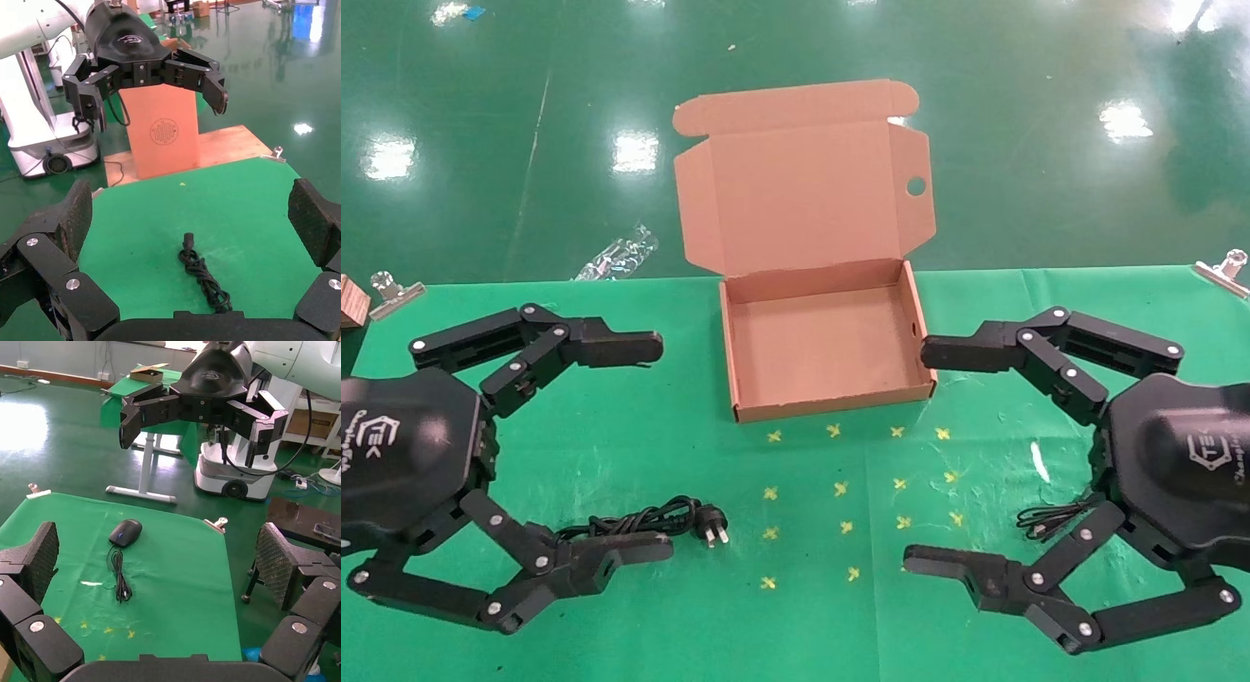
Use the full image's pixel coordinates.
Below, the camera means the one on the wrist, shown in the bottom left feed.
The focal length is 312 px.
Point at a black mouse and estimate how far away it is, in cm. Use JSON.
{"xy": [126, 532], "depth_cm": 76.1}
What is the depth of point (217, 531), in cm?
85.1
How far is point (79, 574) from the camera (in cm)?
66.7
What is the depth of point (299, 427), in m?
3.027
